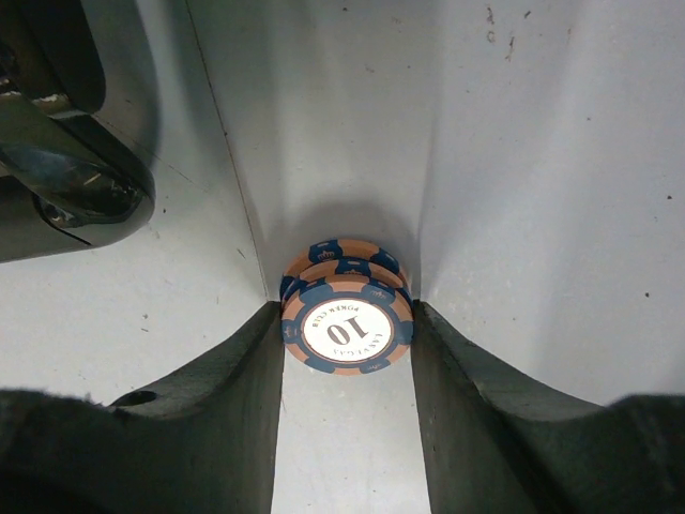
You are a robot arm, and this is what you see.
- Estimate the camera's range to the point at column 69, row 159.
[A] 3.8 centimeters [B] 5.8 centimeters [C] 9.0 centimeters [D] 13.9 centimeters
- [C] 9.0 centimeters
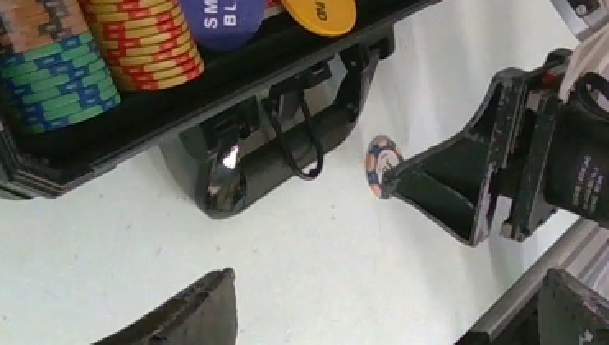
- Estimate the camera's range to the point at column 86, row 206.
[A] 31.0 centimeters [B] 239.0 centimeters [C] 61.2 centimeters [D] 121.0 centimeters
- [A] 31.0 centimeters
